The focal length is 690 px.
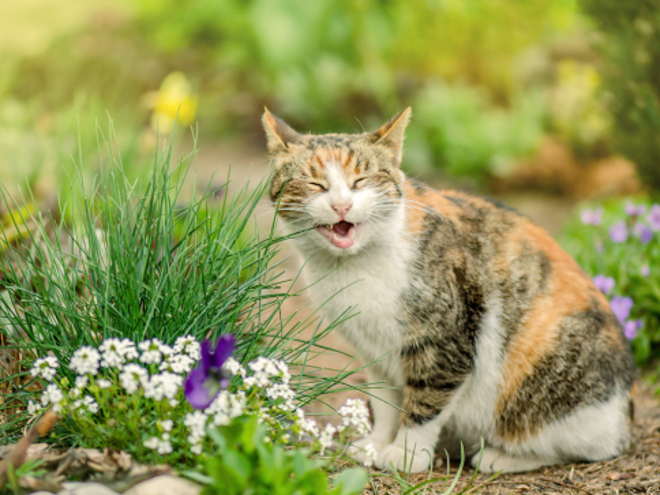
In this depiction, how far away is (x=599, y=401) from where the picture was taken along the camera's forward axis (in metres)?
2.82

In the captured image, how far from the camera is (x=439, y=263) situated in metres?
2.76

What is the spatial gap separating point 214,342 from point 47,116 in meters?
4.79

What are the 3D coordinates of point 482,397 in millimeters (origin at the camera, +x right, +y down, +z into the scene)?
(623, 615, 2865)

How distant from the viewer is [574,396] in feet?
9.23

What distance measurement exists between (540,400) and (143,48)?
876 cm

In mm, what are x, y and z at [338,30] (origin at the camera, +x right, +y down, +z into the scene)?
(106, -2637, 8422)

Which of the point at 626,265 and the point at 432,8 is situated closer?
the point at 626,265

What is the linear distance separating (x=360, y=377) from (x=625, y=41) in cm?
301

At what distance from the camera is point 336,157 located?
2.64m

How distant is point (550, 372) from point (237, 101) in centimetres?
704

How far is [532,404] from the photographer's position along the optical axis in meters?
2.83

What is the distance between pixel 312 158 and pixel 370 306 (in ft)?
1.98

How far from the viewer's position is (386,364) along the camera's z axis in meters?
2.83

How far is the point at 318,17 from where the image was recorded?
27.2 ft

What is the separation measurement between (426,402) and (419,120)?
5.60 m

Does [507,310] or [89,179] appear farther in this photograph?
[89,179]

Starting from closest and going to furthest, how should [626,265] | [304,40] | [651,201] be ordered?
[626,265], [651,201], [304,40]

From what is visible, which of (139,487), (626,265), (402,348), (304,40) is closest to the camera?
(139,487)

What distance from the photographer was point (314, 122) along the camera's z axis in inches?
321

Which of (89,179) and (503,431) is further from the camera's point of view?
(89,179)

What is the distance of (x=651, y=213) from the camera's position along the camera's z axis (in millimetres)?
4168

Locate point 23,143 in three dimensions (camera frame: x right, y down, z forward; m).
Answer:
(-2.39, -0.81, 5.31)
